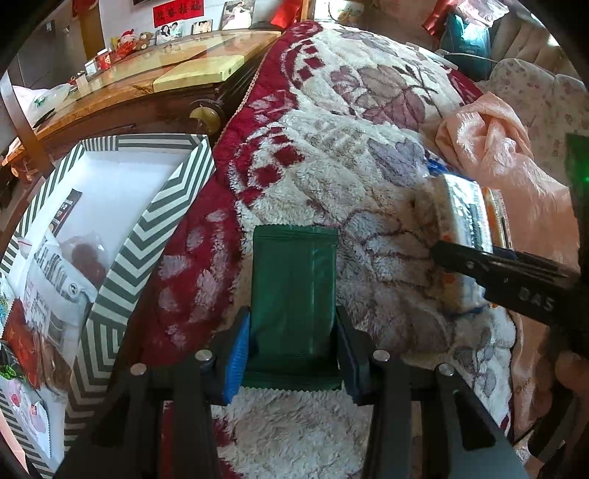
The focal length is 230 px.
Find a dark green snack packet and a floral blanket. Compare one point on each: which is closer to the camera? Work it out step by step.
Dark green snack packet: at (293, 353), depth ≈ 10.1 cm
Floral blanket: at (326, 142), depth ≈ 22.2 cm
Depths: 10.1 < 22.2
Answer: dark green snack packet
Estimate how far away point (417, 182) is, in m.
0.210
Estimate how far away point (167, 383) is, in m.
0.063
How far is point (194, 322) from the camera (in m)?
0.132
